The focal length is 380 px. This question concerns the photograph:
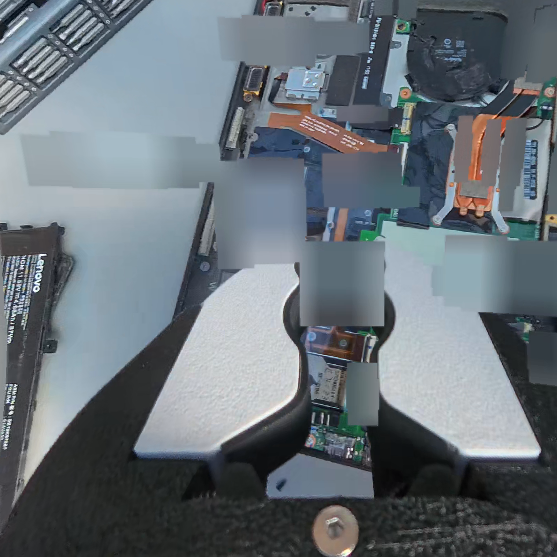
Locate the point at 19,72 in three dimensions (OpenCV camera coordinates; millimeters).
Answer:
(-174, -144, 294)

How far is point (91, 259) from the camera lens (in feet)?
0.91

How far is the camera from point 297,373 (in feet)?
0.25

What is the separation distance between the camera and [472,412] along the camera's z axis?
6.4cm

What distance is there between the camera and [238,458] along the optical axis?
6.7 centimetres

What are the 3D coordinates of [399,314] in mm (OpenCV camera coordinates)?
(30, 9, 87)

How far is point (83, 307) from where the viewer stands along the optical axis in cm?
27.0

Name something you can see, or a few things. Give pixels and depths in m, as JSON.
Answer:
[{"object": "black battery", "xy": [26, 333], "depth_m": 0.262}, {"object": "grey bit tray", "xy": [40, 22], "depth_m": 0.279}]

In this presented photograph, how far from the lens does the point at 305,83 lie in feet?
0.80

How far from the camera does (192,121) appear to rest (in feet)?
0.90

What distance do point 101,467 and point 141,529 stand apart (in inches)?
0.64

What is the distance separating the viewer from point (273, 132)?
0.802 ft
